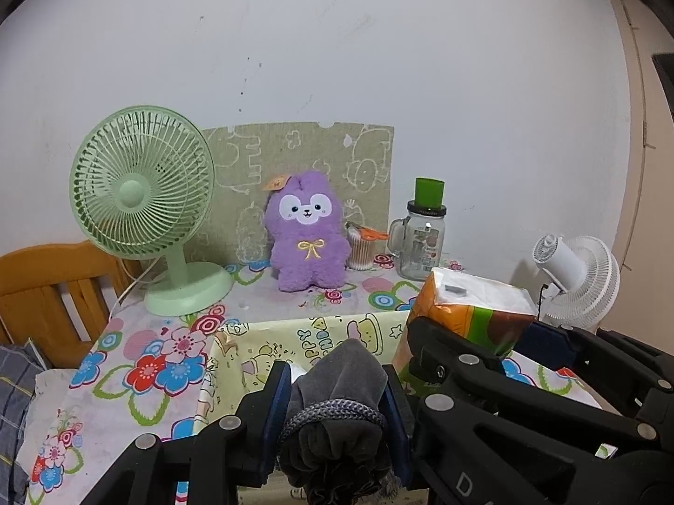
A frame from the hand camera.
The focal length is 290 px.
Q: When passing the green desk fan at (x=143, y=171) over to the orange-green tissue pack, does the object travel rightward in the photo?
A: yes
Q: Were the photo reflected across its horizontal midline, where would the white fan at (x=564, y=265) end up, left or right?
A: right
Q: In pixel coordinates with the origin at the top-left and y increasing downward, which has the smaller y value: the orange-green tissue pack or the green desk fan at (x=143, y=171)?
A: the green desk fan
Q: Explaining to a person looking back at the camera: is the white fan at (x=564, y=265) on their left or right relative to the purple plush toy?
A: left
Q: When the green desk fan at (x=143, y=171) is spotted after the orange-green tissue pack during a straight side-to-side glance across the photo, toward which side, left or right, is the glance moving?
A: left
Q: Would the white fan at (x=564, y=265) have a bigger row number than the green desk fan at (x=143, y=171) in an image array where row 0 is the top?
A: yes
